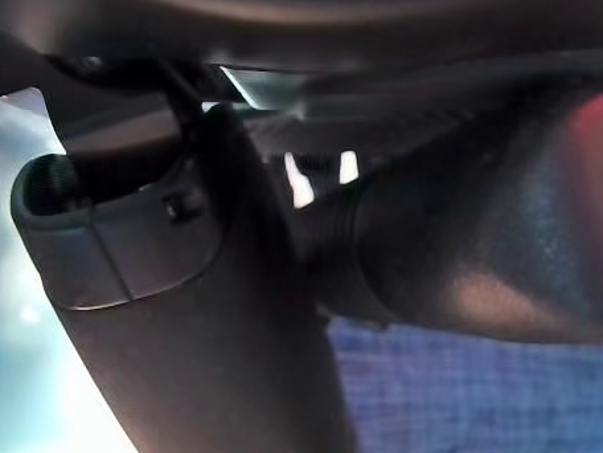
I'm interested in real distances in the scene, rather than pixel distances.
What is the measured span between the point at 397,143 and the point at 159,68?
0.042m

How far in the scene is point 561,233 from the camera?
0.047 meters

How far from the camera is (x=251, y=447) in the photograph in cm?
7.2

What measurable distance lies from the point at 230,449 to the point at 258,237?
4.1 cm

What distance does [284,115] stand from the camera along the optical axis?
7.6cm

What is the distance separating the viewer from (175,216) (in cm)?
5.7

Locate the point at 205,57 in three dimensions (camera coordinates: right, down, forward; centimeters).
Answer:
(-1.2, -2.1, 5.4)

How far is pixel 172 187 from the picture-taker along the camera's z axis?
0.057 meters

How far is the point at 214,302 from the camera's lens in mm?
62

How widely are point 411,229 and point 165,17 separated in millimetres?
42

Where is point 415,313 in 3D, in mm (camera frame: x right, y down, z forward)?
(19, 14, 63)

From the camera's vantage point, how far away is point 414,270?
2.37 inches

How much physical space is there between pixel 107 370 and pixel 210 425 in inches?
0.80

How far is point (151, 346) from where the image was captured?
2.53 inches

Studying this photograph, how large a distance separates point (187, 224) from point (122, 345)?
0.025 m

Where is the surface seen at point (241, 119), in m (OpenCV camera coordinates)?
(-0.010, -0.018, 0.072)

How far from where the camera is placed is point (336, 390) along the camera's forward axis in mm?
81

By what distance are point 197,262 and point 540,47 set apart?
55 mm
